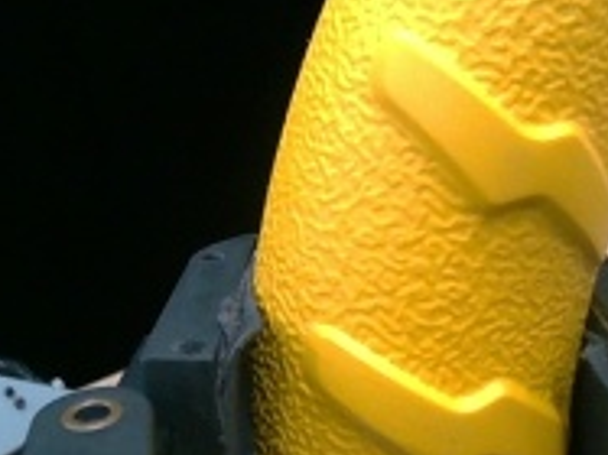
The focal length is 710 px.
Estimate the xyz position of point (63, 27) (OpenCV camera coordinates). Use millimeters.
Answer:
(-365, -304, 1107)

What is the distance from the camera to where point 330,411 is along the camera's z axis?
75 millimetres

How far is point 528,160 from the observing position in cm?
6.8

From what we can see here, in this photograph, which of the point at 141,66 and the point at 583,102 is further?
the point at 141,66

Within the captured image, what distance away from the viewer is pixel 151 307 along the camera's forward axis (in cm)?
129.0

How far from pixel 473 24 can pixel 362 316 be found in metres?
0.031

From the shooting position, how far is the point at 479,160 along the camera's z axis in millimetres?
68

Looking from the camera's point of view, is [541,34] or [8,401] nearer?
[541,34]

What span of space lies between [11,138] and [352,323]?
1166 mm

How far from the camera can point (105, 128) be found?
118.0 cm

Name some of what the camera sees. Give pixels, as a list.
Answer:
- textured ring [466,238]

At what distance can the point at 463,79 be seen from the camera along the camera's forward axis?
67 millimetres

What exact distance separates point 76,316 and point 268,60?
559mm

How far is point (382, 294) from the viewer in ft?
0.237

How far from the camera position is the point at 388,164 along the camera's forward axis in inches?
2.78

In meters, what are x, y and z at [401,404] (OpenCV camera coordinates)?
(0.010, 0.018, 0.072)

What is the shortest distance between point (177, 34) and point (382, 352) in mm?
1167

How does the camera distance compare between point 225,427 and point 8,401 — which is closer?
point 225,427
